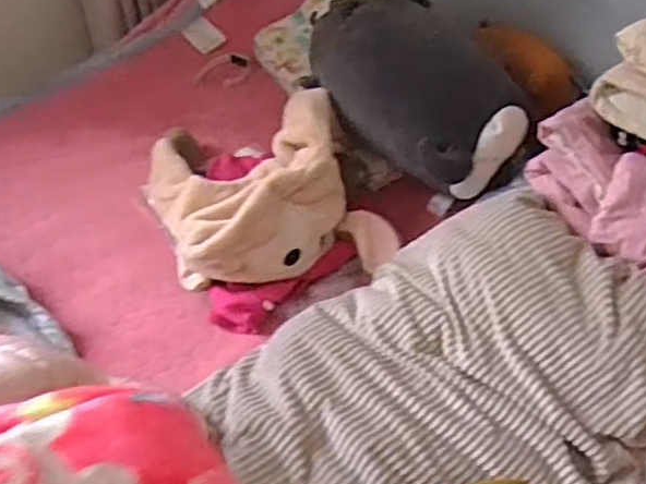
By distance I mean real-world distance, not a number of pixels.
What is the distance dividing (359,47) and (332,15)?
93 millimetres

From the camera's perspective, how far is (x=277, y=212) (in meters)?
1.037

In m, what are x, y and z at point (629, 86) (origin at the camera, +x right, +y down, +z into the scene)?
(0.411, -0.210, 0.942)

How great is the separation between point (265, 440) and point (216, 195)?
0.363 metres

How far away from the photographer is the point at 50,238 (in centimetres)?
119.4

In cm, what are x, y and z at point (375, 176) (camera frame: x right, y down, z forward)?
(8.9, -10.9, 120.6)

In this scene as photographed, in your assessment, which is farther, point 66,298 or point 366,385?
point 66,298

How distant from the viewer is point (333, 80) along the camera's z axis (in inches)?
44.56

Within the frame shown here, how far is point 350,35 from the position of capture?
110.9 cm

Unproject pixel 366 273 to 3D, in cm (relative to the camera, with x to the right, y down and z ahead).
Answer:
(6.5, 4.6, 109.0)

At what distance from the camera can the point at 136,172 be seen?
1.300 meters

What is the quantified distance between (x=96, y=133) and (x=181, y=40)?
264 mm

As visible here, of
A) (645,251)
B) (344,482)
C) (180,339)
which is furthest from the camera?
(180,339)

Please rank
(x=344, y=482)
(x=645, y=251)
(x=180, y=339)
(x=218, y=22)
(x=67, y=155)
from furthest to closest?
(x=218, y=22) → (x=67, y=155) → (x=180, y=339) → (x=645, y=251) → (x=344, y=482)

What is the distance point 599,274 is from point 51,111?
1.001 meters

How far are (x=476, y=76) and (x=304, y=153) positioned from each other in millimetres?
275

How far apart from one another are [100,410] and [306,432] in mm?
526

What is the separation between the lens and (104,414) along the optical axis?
37.8 cm

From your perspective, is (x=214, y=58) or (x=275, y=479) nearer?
(x=275, y=479)

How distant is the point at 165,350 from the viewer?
103.7cm

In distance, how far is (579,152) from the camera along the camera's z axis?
3.246 feet

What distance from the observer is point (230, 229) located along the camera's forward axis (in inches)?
39.22

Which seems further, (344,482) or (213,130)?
(213,130)
